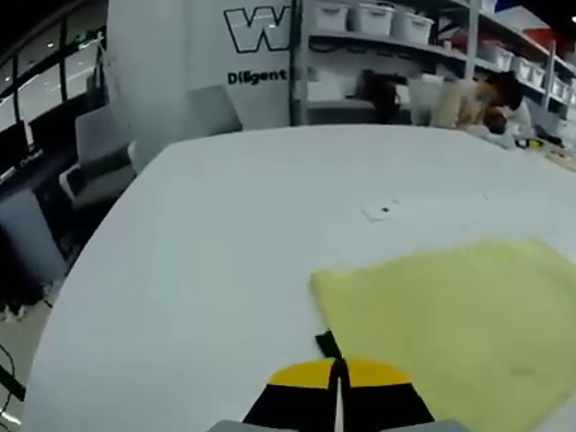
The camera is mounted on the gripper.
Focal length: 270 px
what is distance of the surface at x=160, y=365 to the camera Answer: The camera is 0.19 meters from the surface at x=160, y=365.
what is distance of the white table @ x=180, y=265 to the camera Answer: The camera is 0.30 meters from the white table @ x=180, y=265.
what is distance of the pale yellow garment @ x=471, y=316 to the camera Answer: The camera is 0.19 meters from the pale yellow garment @ x=471, y=316.
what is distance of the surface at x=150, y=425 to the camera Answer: The camera is 0.14 meters from the surface at x=150, y=425.
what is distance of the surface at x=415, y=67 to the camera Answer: The camera is 2.31 meters from the surface at x=415, y=67.
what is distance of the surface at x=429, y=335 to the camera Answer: The camera is 0.18 meters from the surface at x=429, y=335.
